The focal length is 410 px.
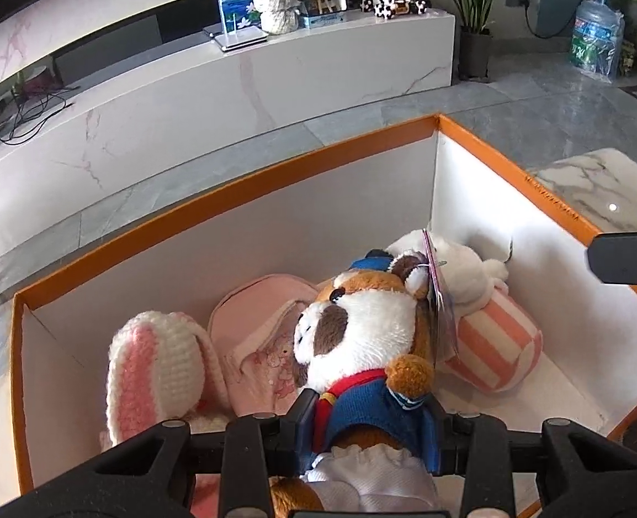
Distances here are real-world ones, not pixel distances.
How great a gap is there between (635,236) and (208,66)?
3.966 feet

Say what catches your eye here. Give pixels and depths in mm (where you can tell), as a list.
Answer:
- pink pouch [262,346]: 223 mm
- pink striped cup [488,340]: 195 mm
- blue sailor outfit [370,408]: 108 mm
- orange-rimmed white box [242,190]: 227 mm
- water jug [596,36]
- pink-eared crochet bunny [157,373]: 168 mm

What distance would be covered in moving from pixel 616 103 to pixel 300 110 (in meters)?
1.377

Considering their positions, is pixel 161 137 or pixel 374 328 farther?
pixel 161 137

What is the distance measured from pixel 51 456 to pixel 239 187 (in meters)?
0.172

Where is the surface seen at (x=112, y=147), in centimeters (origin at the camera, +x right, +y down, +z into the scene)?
(-62.8, -34.7, 111.0)

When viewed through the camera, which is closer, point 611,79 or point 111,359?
point 111,359

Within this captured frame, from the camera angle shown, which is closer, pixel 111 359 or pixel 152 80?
pixel 111 359

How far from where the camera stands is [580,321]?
201 mm

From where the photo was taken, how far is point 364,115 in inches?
52.35

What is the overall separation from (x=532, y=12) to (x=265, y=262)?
7.094ft

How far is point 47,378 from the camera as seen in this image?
0.187 m

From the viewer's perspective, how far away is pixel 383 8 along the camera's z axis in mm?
1235

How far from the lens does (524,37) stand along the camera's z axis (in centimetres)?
172.1

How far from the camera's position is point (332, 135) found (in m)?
1.252

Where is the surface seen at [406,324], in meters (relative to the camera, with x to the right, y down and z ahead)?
(0.028, 0.021, 0.128)

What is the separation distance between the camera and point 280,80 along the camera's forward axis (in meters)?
1.208

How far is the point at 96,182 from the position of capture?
1152mm
